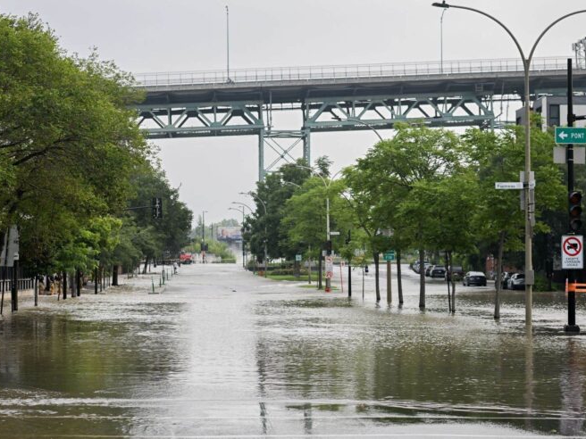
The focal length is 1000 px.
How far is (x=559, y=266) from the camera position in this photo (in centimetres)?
7763

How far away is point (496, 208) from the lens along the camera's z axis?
34678 millimetres

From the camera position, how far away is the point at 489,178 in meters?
36.1

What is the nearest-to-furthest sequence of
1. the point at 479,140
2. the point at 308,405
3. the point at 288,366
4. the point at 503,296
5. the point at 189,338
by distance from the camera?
the point at 308,405
the point at 288,366
the point at 189,338
the point at 479,140
the point at 503,296

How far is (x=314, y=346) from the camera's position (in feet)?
77.5

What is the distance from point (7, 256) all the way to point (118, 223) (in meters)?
28.1

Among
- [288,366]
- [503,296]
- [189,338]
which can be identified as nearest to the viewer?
[288,366]

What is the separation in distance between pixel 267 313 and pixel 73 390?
22.9 meters

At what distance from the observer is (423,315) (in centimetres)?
3824

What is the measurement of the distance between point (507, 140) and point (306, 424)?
26.2 meters

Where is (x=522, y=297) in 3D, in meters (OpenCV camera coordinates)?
(13.45, 4.59, 58.49)

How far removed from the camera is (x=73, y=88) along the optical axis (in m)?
31.6

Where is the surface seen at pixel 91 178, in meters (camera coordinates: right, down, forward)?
(-6.46, -1.33, 32.16)

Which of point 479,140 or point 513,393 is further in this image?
point 479,140

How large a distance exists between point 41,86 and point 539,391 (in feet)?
66.9

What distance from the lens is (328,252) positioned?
63.2 meters

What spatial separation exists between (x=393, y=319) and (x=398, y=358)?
1426 cm

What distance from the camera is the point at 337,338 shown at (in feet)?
85.9

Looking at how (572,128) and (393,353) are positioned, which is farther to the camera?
(572,128)

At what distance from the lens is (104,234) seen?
6212 cm

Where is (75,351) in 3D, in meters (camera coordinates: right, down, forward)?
(-4.94, 2.99, 22.78)

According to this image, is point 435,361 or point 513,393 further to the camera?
point 435,361

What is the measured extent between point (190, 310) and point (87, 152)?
11506mm
